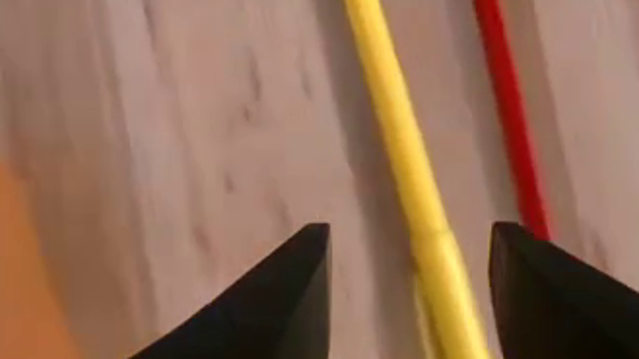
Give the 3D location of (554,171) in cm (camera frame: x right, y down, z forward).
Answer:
(6.7, -0.2, 17.6)

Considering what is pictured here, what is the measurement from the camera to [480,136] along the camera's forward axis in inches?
6.92

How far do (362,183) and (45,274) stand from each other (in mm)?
88

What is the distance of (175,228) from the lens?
6.88 inches

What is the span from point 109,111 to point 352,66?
6.7 cm

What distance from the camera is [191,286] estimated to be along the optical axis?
17.5 centimetres

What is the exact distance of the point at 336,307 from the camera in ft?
0.577

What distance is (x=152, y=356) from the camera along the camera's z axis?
0.063m

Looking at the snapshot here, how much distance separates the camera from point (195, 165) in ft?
0.573

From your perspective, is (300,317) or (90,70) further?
(90,70)

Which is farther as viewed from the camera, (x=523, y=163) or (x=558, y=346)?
(x=523, y=163)

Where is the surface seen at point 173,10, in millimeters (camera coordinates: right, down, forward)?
(-40, -47, 174)

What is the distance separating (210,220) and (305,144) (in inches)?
1.30

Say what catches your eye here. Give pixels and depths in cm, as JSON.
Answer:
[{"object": "yellow pen", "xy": [430, 229], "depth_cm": 16.9}]

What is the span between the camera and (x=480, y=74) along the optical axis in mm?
176

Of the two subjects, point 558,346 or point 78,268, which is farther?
point 78,268

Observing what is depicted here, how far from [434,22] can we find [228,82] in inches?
2.37

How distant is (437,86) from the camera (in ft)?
0.576
